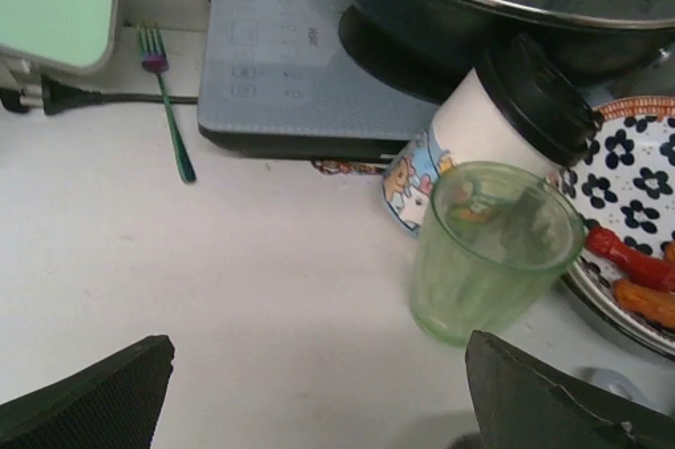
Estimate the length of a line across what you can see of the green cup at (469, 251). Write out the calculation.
Physical span ≈ 7.2 cm
Endpoints: (420, 236), (557, 278)
Span in pixels = sqrt((557 - 420)^2 + (278 - 236)^2) = 143 px
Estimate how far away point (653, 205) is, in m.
0.371
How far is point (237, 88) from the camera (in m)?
0.390
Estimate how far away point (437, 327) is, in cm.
31.6
